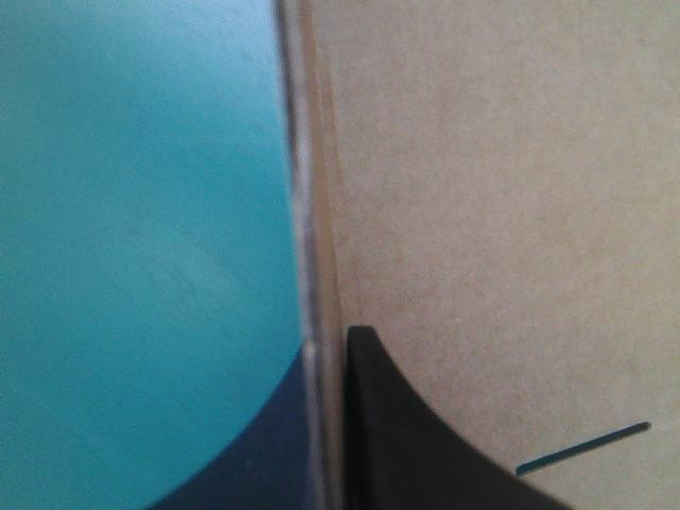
1. What distance is there between the surface at (x=428, y=452) and the surface at (x=473, y=487)?
Approx. 1.0 cm.
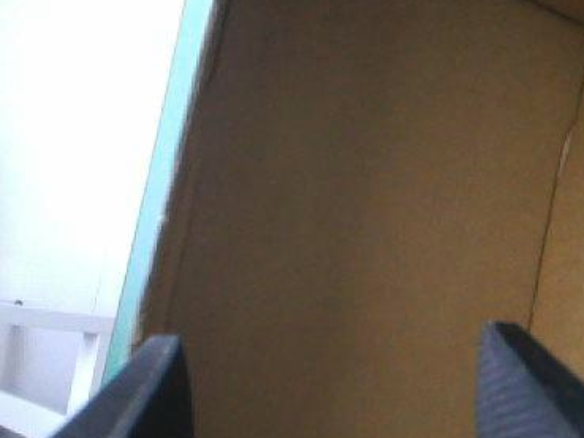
2. What distance is there between the surface at (x=75, y=252) and the surface at (x=511, y=372)?
Approx. 307.1 cm.
